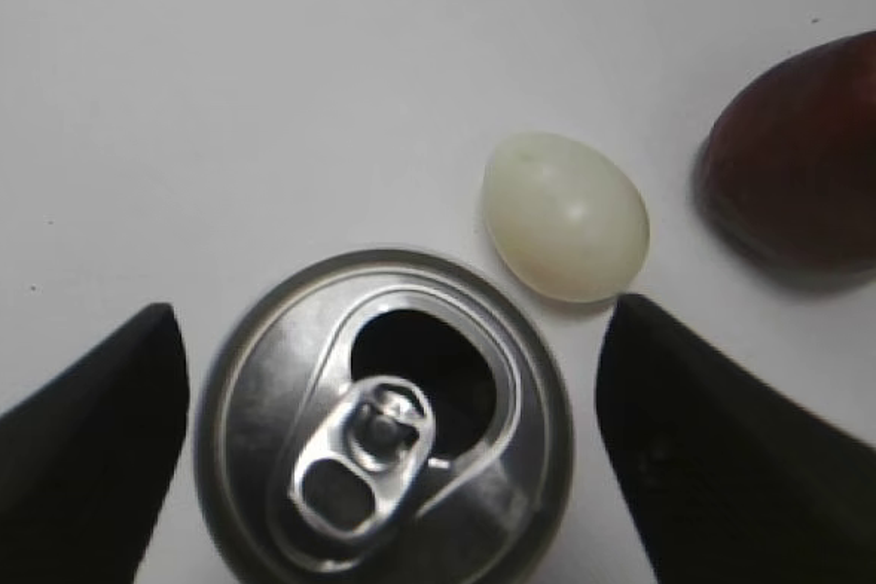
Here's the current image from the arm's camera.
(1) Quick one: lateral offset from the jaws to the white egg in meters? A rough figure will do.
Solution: Right: 0.05 meters
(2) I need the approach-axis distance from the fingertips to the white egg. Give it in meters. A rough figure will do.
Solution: 0.09 meters
